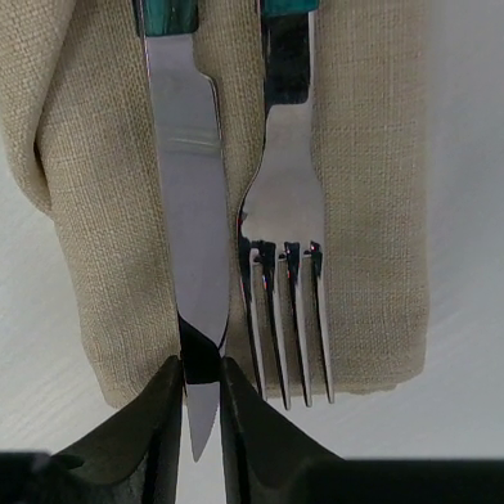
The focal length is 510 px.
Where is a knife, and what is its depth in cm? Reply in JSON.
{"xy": [184, 97], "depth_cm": 11.2}
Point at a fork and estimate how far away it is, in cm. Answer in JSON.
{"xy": [280, 221], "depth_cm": 13.4}
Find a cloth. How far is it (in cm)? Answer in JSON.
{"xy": [61, 61], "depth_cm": 10.9}
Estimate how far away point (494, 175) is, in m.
0.134
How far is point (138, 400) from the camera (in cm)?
10.6
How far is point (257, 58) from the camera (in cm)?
11.2
